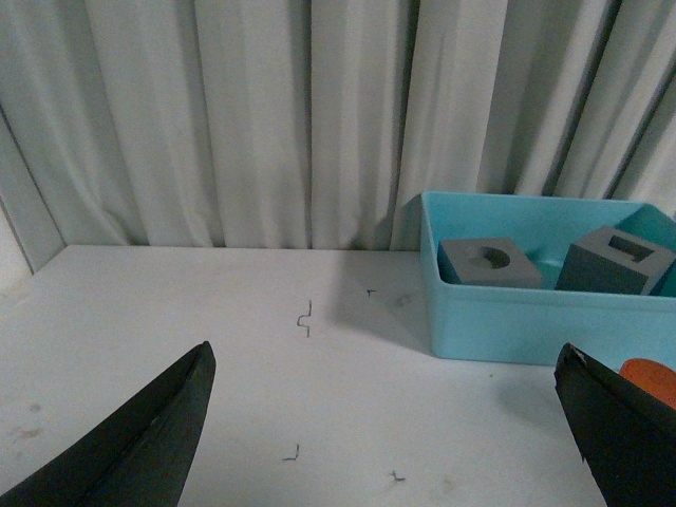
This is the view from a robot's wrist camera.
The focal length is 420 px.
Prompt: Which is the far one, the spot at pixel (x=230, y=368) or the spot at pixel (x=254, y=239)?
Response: When the spot at pixel (x=230, y=368) and the spot at pixel (x=254, y=239) are compared by camera distance, the farther is the spot at pixel (x=254, y=239).

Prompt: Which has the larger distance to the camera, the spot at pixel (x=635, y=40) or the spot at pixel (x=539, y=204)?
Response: Of the spot at pixel (x=635, y=40) and the spot at pixel (x=539, y=204), the more remote from the camera is the spot at pixel (x=539, y=204).

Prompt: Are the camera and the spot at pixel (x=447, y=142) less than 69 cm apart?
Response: yep

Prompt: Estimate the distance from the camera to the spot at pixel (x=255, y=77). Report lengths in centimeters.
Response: Judging by eye, the spot at pixel (x=255, y=77) is 51.4 cm from the camera.

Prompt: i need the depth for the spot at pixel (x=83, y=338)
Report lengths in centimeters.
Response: The spot at pixel (x=83, y=338) appears at a camera distance of 49.2 cm.

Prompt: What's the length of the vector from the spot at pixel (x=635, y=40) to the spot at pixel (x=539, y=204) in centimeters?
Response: The distance of the spot at pixel (x=635, y=40) from the spot at pixel (x=539, y=204) is about 21.3 cm.

